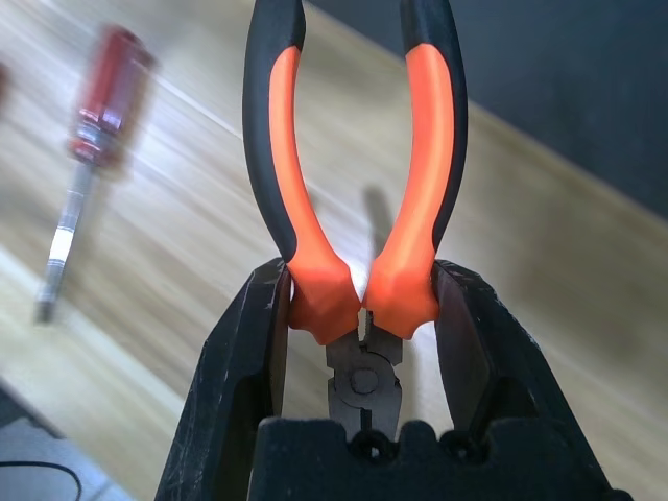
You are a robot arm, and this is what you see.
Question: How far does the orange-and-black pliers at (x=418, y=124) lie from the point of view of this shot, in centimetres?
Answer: 10.7 centimetres, roughly.

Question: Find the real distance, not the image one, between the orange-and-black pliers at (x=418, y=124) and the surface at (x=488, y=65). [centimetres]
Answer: Somewhere around 14.2 centimetres.

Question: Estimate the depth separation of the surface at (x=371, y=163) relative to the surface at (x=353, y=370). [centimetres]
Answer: Roughly 12.7 centimetres.

